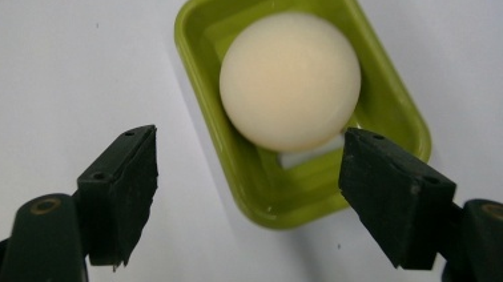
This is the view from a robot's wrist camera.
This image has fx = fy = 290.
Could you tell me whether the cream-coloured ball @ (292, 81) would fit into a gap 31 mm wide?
No
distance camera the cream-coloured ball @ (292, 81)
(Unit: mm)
128 mm
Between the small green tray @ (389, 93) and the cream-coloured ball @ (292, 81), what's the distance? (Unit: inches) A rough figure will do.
2 in
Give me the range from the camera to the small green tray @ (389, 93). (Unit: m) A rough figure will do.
0.13 m
